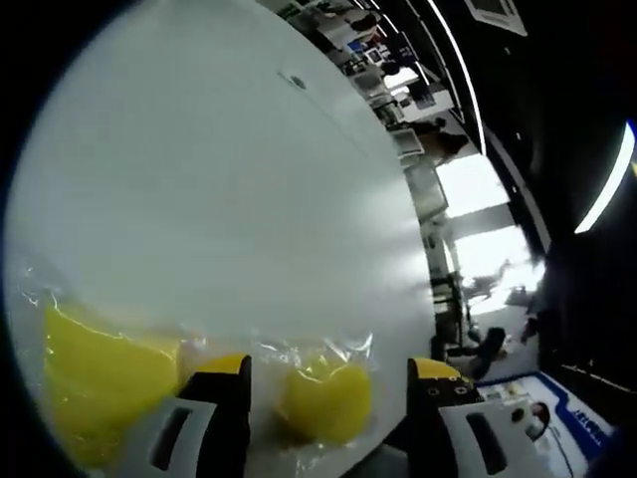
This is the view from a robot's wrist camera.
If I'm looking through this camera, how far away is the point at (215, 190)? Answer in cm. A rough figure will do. approx. 14 centimeters
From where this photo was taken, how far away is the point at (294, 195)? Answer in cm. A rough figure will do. approx. 21 centimeters
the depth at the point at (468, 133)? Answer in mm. approx. 4173 millimeters
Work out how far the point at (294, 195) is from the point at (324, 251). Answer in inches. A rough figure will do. approx. 3 inches
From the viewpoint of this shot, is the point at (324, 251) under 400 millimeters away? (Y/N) Y
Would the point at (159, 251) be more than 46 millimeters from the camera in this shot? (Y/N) Y
